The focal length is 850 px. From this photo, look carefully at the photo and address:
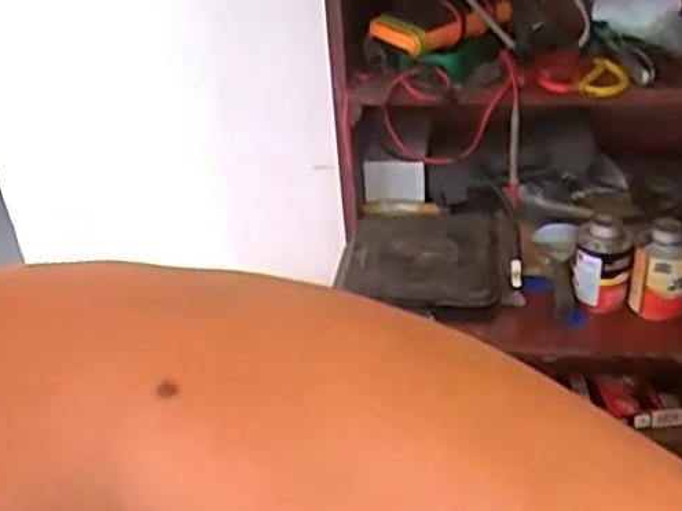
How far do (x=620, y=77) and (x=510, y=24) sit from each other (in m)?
0.16

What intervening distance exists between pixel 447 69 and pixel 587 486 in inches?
34.75

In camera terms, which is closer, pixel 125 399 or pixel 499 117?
pixel 125 399

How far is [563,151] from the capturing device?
108.1 centimetres

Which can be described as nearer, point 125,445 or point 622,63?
point 125,445

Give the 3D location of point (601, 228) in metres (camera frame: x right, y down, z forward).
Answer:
(0.299, -0.031, 0.965)

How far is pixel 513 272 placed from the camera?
40.86 inches

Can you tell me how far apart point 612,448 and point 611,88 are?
0.87 meters

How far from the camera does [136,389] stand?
0.18m

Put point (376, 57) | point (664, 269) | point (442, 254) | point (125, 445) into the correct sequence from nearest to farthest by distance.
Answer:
point (125, 445), point (664, 269), point (442, 254), point (376, 57)

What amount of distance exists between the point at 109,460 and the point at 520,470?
91mm

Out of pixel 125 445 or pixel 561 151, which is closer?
pixel 125 445

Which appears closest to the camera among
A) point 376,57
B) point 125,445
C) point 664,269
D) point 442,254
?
point 125,445

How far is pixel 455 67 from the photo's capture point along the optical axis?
1.04m

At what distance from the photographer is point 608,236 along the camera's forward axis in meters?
0.96

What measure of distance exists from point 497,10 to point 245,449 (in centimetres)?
100.3

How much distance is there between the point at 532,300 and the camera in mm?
1024

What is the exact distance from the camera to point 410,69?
103.2 cm

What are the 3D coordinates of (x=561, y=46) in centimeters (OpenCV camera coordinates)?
(29.9, -28.4, 114.0)

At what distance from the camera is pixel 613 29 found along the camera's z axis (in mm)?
1190

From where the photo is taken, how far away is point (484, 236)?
1.07 meters

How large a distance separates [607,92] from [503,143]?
154 millimetres

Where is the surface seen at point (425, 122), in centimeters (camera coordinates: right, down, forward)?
(13.0, -20.3, 129.7)
